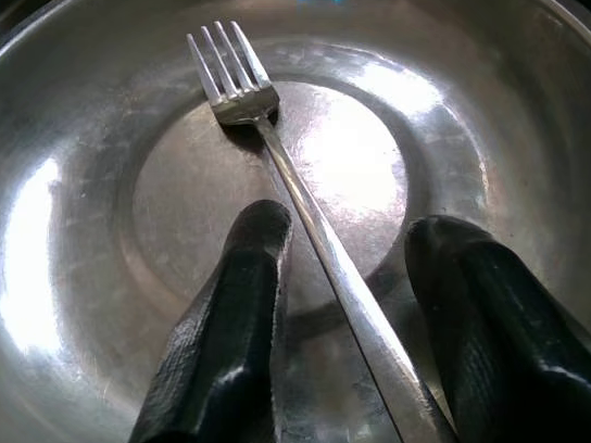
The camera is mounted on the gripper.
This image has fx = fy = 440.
Give me the range from the camera to the spot at 204,142. Use cm. Answer in a sentence.
The camera is 15 centimetres from the spot at 204,142.

Need the camera-distance difference: the spot at 379,267 minus the spot at 477,311. Use cm. Answer in a sentence.
The spot at 379,267 is 5 centimetres farther back.

Please determine whether the spot at 550,40 is closer to the camera than the spot at 414,395. Answer yes or no.
no

need distance the spot at 477,311 to the spot at 204,142
Use cm. Tell me briefly.
Roughly 11 centimetres.

If I'm looking through this camera, how far away is the spot at 258,207? Use cm. Answer in a sentence.
The depth is 11 centimetres.

Can you tell how far the spot at 524,150 is from the camera? Use cm. Tell me briefly.
Looks like 12 centimetres.

